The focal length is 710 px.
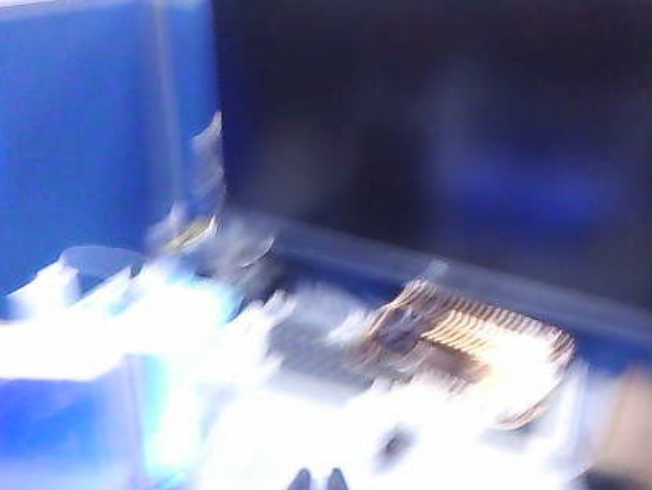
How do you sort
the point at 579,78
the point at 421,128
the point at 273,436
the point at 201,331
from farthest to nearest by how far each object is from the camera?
the point at 201,331 → the point at 273,436 → the point at 421,128 → the point at 579,78

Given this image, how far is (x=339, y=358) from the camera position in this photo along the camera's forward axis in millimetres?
926

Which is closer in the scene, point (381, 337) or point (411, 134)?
point (411, 134)

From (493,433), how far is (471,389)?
0.055m

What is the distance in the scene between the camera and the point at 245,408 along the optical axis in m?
0.911

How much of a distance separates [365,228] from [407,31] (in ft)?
0.836

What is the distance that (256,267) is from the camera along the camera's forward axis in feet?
3.544

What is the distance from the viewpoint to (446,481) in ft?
2.619

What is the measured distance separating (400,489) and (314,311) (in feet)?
0.994

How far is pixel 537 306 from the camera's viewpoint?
2.639 feet

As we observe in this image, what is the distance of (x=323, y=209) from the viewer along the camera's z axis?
88.8 centimetres

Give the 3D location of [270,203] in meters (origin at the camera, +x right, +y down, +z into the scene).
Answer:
(-0.071, -0.054, 0.924)

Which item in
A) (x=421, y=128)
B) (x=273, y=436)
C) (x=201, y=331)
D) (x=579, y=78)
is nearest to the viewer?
(x=579, y=78)

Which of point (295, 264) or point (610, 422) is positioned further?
point (295, 264)

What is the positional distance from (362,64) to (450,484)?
0.471 meters

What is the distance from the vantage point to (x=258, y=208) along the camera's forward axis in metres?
0.937

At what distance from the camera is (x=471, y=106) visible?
726 millimetres

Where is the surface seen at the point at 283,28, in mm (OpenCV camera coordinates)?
(-49, -243, 792)

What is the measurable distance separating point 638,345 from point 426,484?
342 mm

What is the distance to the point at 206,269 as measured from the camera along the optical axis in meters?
1.101

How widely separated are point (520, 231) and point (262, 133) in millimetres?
334

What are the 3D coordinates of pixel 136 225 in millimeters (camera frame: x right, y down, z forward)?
(-297, -32, 1147)
